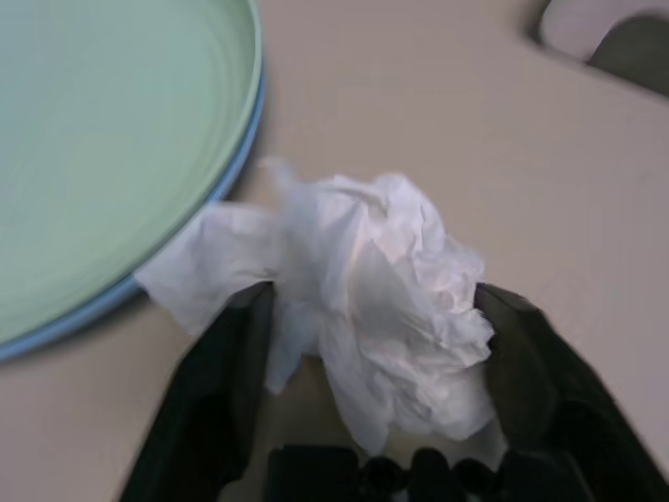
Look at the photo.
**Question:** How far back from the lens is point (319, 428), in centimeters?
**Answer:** approx. 11.7 cm

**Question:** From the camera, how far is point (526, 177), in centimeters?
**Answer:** approx. 14.9 cm

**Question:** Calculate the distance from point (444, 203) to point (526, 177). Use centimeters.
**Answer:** approx. 3.3 cm

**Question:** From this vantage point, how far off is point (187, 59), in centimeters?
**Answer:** approx. 15.9 cm

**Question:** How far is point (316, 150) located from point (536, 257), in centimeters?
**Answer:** approx. 8.7 cm

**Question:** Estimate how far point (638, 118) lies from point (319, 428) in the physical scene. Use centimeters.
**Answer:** approx. 16.7 cm

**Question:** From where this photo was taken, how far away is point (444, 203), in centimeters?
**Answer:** approx. 14.5 cm

